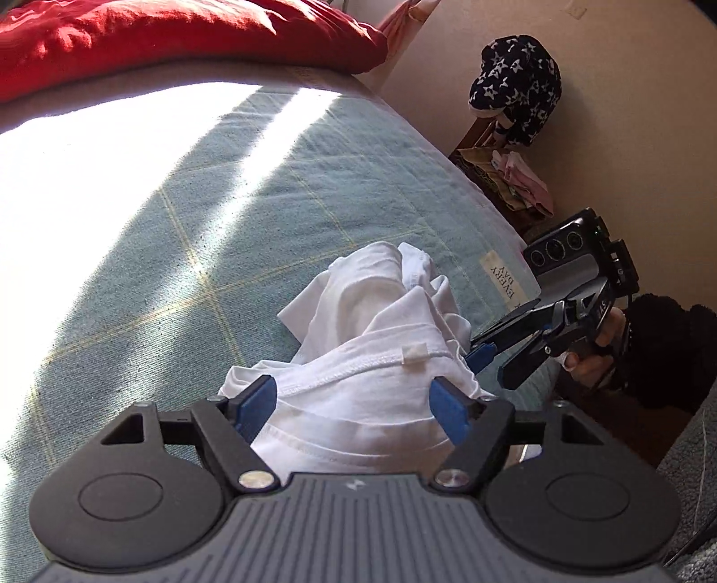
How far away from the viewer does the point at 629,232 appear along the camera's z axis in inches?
43.13

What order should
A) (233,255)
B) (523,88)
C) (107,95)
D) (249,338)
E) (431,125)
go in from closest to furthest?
1. (249,338)
2. (233,255)
3. (107,95)
4. (523,88)
5. (431,125)

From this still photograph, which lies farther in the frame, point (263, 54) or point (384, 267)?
point (263, 54)

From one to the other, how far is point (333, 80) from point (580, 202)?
1.236m

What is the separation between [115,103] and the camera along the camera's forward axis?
0.304m

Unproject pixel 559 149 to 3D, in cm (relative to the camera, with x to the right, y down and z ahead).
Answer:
(93.9, -70.3, 121.6)

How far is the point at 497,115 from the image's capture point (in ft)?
3.373

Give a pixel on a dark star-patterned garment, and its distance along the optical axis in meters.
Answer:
(515, 85), 0.895 meters

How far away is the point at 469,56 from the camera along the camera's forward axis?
1.284 metres

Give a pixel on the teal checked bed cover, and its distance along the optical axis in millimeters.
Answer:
(223, 202), 296 millimeters

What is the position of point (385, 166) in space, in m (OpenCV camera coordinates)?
(0.047, -0.210, 0.492)

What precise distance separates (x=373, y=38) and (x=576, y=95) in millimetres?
1043

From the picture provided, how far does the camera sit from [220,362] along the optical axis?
21.9 cm

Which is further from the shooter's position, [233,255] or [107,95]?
[107,95]

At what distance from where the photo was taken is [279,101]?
47.0 cm

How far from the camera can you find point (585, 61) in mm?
938

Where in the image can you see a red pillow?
[179,32]

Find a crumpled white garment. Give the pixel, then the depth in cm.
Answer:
[358, 314], 21.9 cm

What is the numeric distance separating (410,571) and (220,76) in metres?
0.631

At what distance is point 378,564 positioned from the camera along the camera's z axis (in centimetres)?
3.8

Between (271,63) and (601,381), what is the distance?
772 mm
